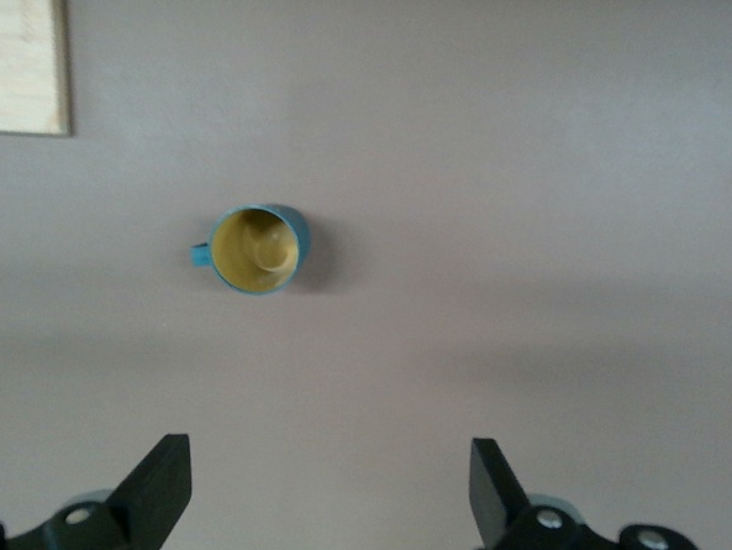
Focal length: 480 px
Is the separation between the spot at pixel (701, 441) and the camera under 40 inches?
yep

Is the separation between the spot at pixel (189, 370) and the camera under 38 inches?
yep

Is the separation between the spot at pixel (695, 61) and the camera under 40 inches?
yep

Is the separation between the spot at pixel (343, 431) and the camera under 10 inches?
nope

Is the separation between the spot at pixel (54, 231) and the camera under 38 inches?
yep

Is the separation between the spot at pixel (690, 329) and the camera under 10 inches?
nope

